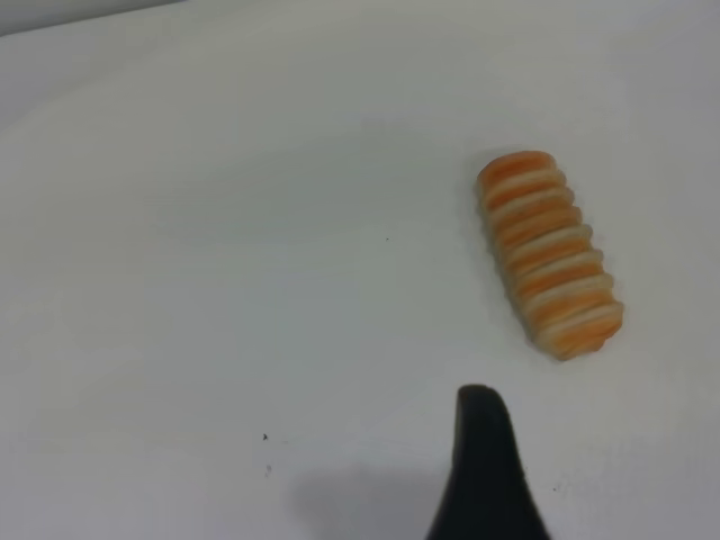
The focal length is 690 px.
### Give me the depth of the long bread located at column 552, row 253. Use inches. Number only.
18.2

### am i right that pixel column 80, row 96 is further from camera than pixel column 187, row 466
Reply YES or NO.
YES

### In the actual world, pixel column 80, row 96 is how far from the long bread located at column 552, row 253? Use inches. Number only.
15.8

### Say the depth of pixel column 699, row 149. Use inches. Number only.
20.7

